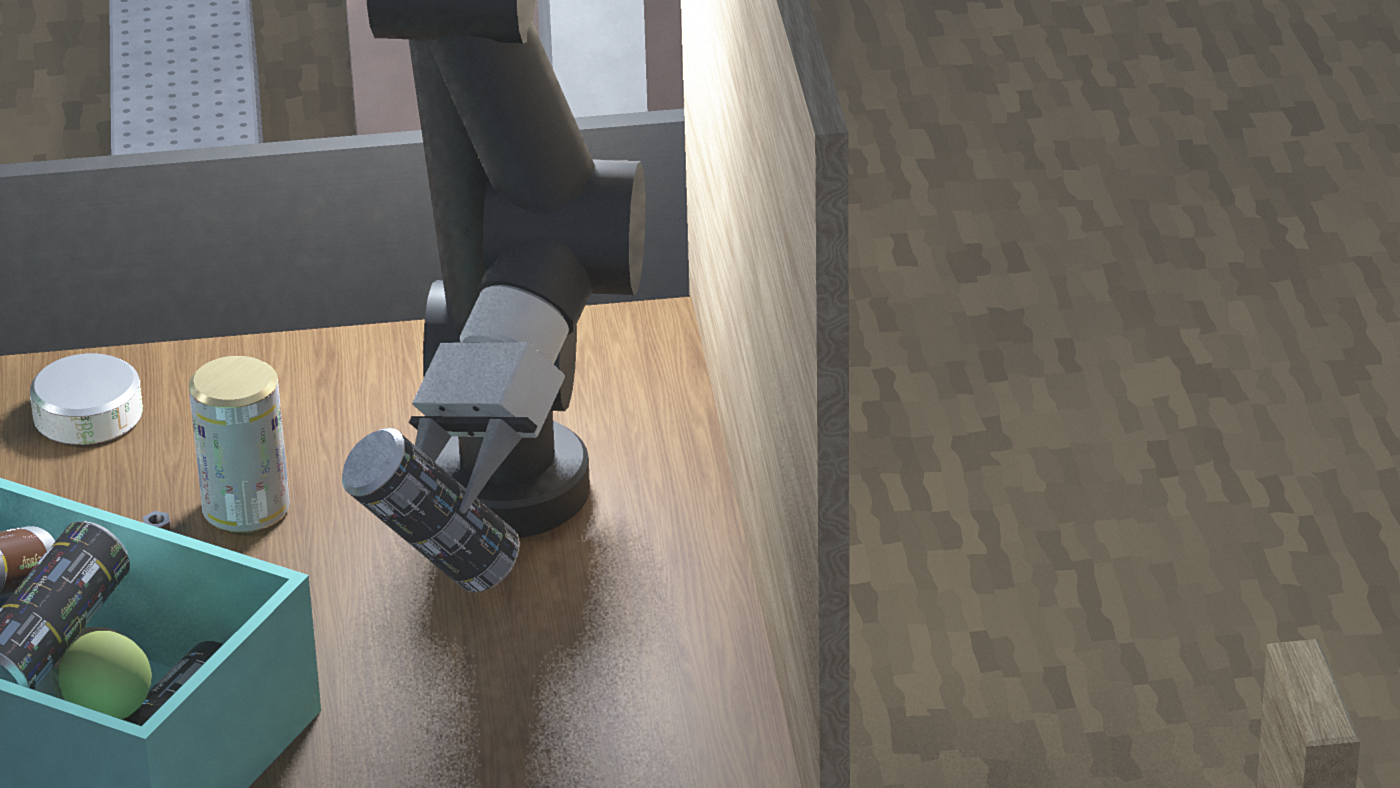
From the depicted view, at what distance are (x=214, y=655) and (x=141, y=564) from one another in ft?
0.53

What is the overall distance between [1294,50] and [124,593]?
9.605ft

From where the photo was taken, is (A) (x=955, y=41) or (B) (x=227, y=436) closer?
(B) (x=227, y=436)

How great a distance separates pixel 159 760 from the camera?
2753mm

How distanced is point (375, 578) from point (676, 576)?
0.22 metres

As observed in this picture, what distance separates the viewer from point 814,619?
8.823 feet

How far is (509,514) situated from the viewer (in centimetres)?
308.9

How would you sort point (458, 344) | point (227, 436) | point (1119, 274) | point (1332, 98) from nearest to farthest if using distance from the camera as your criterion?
point (458, 344), point (227, 436), point (1119, 274), point (1332, 98)

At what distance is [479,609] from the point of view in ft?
9.96

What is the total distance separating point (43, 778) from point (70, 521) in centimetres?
22.4

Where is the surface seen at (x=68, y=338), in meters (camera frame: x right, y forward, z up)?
(-0.524, 3.441, 0.046)

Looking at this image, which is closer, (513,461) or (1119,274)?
(513,461)

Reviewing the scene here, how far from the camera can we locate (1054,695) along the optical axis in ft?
14.54

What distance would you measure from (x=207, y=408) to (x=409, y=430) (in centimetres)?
22.0

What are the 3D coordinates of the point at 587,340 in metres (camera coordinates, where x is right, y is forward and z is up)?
(-0.090, 3.325, 0.043)

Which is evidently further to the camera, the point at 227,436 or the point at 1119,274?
the point at 1119,274

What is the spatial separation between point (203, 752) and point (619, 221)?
0.46 m

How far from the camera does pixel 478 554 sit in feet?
9.17

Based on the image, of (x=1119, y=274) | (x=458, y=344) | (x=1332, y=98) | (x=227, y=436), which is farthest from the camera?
(x=1332, y=98)

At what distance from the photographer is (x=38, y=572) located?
2847 millimetres

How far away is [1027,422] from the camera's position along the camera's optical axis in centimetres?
485.5

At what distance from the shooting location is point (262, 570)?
2879 mm

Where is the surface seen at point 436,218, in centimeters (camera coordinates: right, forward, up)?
(-18.8, 295.1, 12.5)
